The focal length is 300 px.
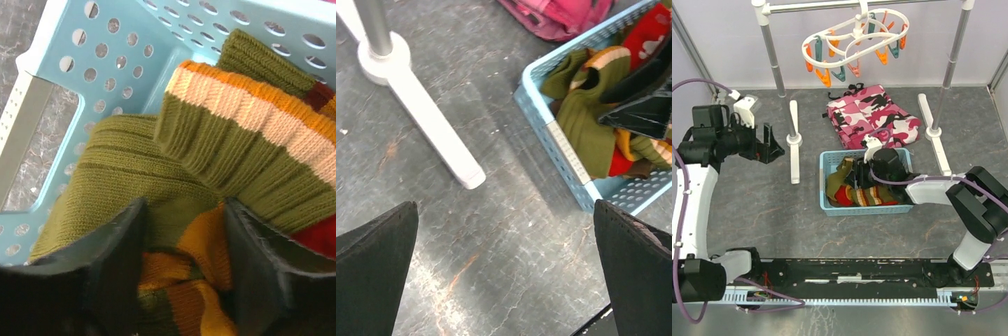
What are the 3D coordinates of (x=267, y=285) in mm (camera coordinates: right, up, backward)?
(24, -28, -71)

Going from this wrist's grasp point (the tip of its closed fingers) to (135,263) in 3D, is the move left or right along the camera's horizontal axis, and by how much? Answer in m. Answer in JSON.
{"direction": "left", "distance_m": 0.021}

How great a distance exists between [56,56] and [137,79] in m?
0.056

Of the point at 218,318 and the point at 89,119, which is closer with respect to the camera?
the point at 218,318

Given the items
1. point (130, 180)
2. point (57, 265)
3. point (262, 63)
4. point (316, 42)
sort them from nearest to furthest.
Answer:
point (57, 265) → point (316, 42) → point (262, 63) → point (130, 180)

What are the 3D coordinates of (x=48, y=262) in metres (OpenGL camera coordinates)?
(-0.029, -0.023, -0.075)

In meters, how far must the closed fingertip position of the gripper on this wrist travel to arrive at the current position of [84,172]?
0.051

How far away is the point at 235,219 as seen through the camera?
112mm

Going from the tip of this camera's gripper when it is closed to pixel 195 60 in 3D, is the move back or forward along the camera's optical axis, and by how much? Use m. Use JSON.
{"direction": "forward", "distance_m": 0.047}

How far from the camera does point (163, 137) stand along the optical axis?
0.386ft

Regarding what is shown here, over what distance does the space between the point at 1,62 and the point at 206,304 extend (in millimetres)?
312

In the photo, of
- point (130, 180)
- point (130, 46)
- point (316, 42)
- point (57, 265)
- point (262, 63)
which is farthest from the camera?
point (130, 46)

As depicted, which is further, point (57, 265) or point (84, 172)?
point (84, 172)

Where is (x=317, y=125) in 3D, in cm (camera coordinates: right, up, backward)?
(4.7, 1.3, -9.2)

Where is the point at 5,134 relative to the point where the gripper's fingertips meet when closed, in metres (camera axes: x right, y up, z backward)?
(-0.090, 0.034, -0.008)

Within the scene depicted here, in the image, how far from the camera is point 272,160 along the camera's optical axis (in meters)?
0.103

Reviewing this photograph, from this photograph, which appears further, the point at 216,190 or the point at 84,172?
the point at 84,172

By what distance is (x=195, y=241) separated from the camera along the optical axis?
4.64 inches

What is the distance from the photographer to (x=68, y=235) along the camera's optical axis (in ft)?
0.454

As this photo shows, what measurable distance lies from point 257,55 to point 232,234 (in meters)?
0.073

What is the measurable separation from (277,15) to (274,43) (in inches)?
0.79

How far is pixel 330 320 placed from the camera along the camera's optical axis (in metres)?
0.046

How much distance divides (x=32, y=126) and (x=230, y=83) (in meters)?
0.112

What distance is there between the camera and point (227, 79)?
0.324 feet

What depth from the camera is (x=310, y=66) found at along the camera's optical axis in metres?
0.116

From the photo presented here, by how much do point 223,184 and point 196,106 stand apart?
0.034m

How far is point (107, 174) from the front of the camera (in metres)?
0.148
